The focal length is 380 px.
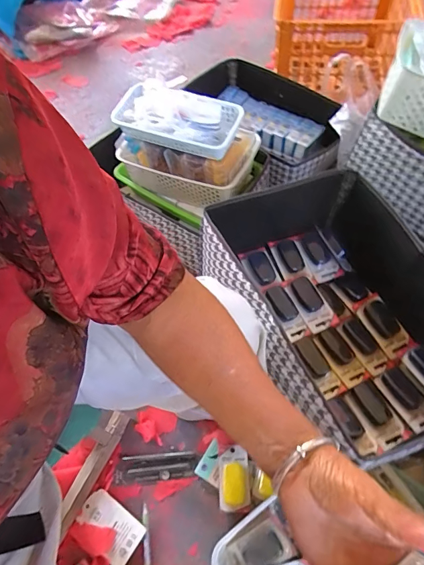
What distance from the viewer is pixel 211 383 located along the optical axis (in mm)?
311

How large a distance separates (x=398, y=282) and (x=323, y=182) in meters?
0.229

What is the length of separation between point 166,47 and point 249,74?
0.641m

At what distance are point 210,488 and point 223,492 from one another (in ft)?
0.106

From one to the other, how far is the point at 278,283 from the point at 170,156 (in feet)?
1.226

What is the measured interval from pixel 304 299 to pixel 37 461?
490 mm

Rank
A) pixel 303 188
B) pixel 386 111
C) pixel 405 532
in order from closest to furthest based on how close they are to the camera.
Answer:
1. pixel 405 532
2. pixel 386 111
3. pixel 303 188

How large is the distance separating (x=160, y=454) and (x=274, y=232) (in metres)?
0.518

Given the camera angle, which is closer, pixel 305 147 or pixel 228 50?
pixel 305 147

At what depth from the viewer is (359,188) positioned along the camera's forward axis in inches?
26.06

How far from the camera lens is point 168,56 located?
1479 millimetres

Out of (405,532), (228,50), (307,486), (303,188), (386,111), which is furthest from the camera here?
(228,50)

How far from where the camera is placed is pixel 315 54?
1.265 m

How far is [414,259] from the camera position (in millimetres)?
580

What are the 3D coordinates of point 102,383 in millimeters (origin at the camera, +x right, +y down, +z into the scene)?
(-120, 110, 411)

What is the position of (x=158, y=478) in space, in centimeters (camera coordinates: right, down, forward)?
(-10.2, 37.3, 71.8)

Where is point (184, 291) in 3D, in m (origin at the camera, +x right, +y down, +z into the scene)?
(-0.024, 0.008, 0.328)

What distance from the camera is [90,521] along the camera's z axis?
681mm

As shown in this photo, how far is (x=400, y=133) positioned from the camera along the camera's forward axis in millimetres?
667

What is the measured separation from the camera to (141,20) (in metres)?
1.584

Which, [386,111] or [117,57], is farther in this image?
[117,57]

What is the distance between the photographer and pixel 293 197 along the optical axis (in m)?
0.772

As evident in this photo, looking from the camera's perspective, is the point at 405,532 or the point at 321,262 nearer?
the point at 405,532
